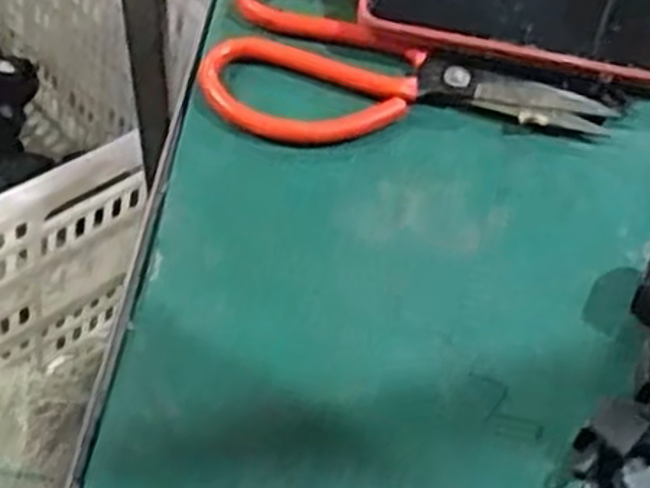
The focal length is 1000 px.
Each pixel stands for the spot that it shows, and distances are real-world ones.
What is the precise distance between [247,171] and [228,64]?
6.0 cm

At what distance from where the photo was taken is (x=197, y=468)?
0.377m

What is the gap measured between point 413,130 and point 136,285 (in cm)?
14.2

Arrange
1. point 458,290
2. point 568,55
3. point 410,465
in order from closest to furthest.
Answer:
point 410,465 < point 458,290 < point 568,55

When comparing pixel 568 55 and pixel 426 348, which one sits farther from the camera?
pixel 568 55

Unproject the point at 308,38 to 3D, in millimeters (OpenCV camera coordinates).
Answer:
(-8, -99, 478)

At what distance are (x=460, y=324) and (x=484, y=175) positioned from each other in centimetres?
7.5

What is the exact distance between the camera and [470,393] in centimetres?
38.8

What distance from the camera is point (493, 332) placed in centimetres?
40.3

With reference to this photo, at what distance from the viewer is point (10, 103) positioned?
116.5 cm

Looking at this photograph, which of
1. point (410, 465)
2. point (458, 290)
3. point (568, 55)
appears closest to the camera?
point (410, 465)

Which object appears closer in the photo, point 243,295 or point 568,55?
point 243,295

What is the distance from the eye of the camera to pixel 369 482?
0.372 metres

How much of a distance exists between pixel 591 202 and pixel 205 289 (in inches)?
6.69

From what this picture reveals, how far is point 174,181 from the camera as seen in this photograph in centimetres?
43.3

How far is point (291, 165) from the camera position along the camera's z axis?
445 mm

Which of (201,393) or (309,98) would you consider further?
(309,98)

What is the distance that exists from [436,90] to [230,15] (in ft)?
0.354

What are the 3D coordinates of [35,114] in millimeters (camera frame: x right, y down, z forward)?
(-369, -165, 1266)

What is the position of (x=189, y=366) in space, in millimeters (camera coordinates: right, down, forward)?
(-52, 47, 393)

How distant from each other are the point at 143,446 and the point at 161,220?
0.316 feet

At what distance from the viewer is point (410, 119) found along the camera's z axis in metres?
0.457

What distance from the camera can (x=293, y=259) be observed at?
42.0 centimetres
